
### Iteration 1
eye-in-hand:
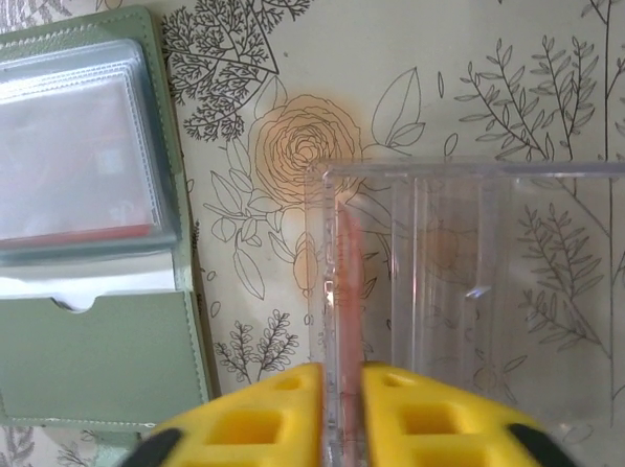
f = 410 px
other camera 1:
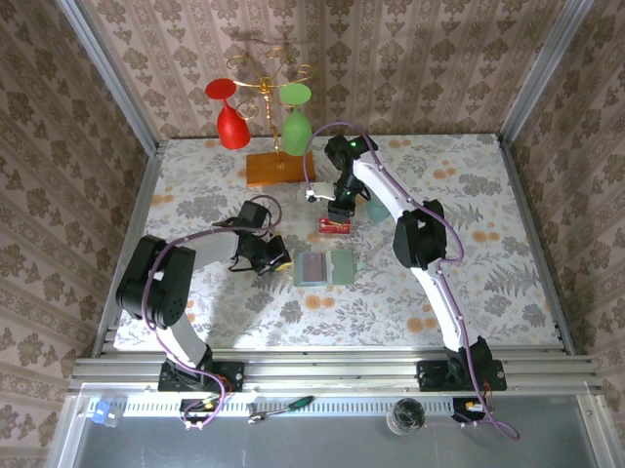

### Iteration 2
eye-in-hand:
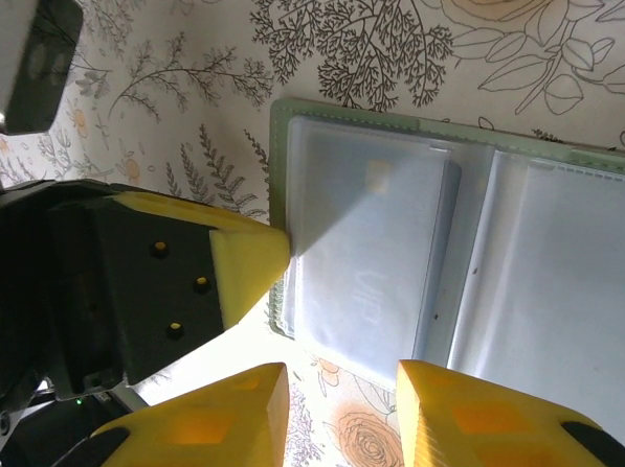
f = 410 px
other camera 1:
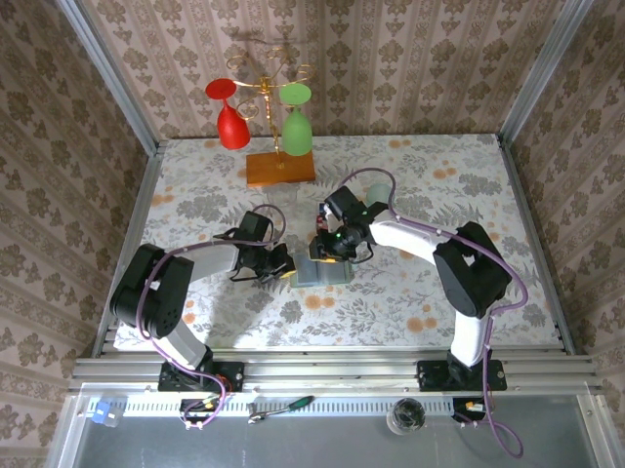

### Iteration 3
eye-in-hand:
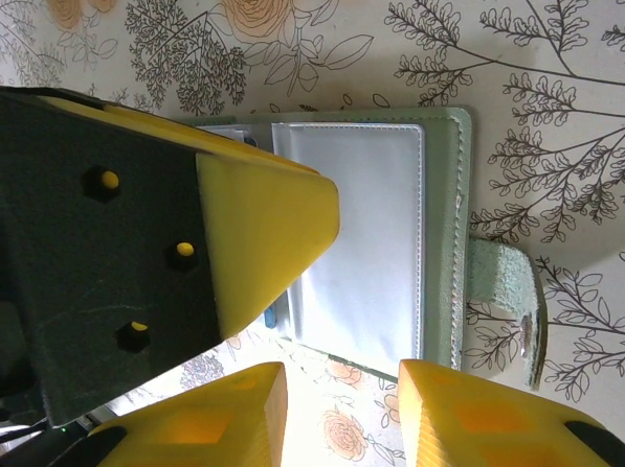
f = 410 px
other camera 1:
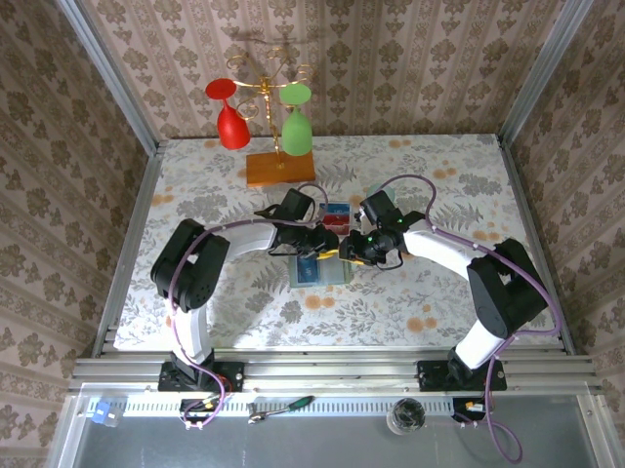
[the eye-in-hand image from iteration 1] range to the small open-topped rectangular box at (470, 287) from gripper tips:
60 millimetres
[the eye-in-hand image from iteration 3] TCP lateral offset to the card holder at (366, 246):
10 millimetres right
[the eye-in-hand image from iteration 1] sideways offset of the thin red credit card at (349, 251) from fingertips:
3 millimetres right
